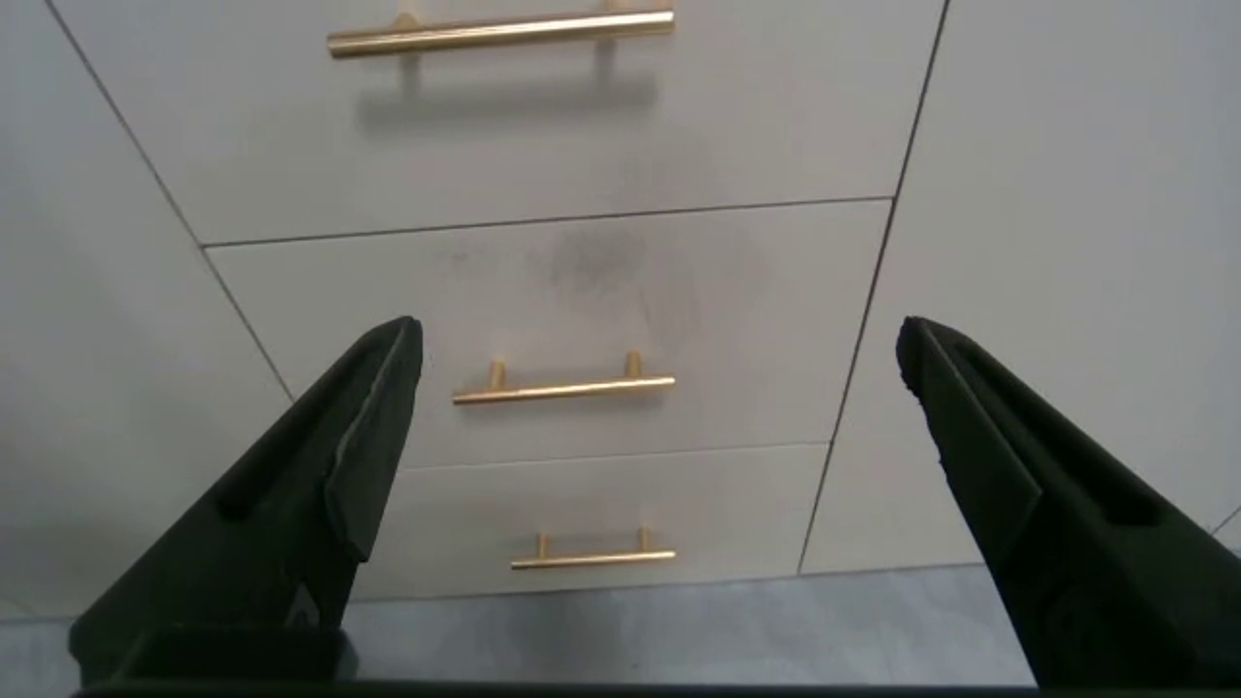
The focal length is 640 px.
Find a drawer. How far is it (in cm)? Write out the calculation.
Pixel: (747, 109)
Edges: (127, 122), (910, 122)
Size in pixels = 910 − 127 = 783 px
Actual size ≈ 38.3 cm
Distance = focal length × actual size ÷ size in pixels = 640 × 38.3 ÷ 783 = 31.3 cm
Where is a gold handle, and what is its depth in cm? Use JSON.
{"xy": [644, 555], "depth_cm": 58.7}
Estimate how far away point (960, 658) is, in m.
0.676
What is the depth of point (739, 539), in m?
0.634
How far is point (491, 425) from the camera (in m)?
0.476
